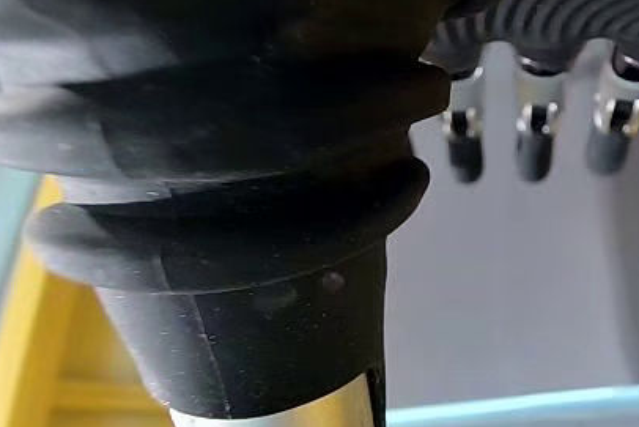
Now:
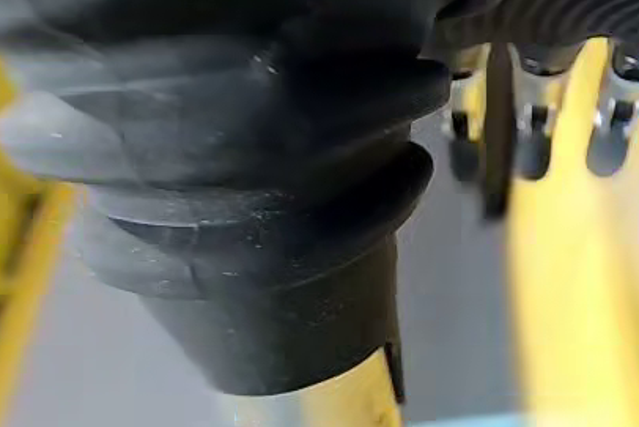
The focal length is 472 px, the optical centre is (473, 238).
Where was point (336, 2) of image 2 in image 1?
on the gripper
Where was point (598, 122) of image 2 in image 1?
on the gripper
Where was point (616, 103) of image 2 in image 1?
on the gripper
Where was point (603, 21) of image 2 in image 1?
on the gripper
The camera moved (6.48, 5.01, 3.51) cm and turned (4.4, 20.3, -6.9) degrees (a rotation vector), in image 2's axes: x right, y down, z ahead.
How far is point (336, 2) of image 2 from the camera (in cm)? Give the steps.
Same point in image 1: it moves with the camera, so can't triangulate
Estimated depth ≈ 5.2 cm
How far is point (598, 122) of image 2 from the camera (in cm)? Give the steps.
Same point in image 1: it moves with the camera, so can't triangulate
Estimated depth ≈ 16.6 cm
